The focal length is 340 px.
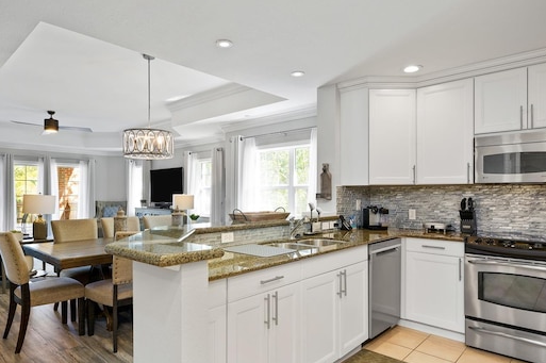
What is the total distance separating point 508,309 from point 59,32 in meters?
4.43

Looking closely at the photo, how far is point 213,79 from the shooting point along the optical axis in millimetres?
4367

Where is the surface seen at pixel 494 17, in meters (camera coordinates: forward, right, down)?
(2.39, 1.44, -1.07)

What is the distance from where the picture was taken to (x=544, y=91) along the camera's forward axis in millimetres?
2961

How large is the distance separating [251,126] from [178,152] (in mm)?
2563

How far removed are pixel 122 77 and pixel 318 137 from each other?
2509mm

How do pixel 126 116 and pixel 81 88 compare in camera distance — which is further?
pixel 126 116

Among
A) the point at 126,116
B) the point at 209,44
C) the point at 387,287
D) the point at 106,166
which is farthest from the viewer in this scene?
the point at 106,166

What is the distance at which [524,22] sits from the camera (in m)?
2.49

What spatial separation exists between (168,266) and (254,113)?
12.6 ft

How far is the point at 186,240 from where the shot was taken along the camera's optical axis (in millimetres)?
2249

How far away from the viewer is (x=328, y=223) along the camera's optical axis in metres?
3.52

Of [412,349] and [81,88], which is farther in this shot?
[81,88]

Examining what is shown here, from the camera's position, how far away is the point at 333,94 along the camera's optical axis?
3.71 meters

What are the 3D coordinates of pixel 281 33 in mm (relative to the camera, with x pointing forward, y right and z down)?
(2495, 55, -1039)

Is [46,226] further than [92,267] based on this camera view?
Yes

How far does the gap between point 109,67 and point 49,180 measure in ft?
18.9

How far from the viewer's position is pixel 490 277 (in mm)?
2882

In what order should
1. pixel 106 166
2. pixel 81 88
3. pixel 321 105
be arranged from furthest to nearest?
pixel 106 166 > pixel 81 88 > pixel 321 105

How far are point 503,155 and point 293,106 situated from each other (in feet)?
8.06

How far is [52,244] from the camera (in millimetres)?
3708

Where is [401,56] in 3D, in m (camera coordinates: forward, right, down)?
(3.02, 1.08, -1.04)

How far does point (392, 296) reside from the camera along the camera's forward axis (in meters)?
3.21
